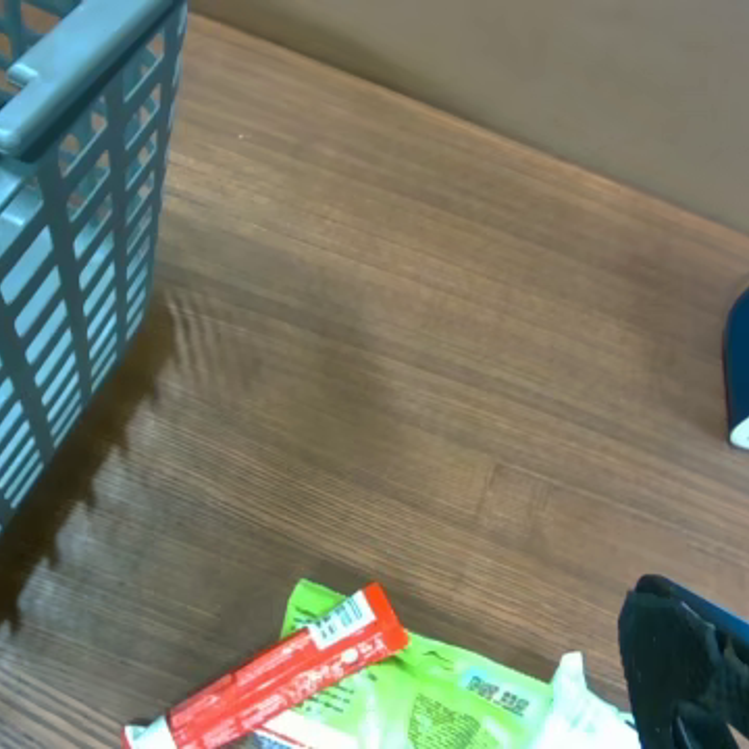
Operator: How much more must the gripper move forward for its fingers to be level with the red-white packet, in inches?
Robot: That'd be 7 in.
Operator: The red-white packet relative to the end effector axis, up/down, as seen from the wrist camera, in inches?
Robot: Around 8 in down, I think.
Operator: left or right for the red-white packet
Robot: Looks like right.
